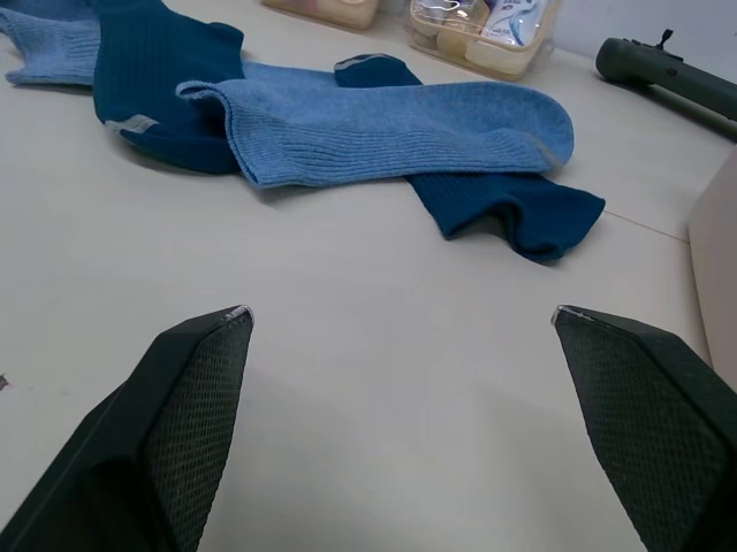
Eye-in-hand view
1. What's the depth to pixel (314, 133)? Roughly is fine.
23 cm
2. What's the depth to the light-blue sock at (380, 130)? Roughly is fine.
25 cm
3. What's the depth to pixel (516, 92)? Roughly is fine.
29 cm
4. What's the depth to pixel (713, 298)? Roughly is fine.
17 cm
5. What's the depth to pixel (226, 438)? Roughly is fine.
8 cm
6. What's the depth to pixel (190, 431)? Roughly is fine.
7 cm
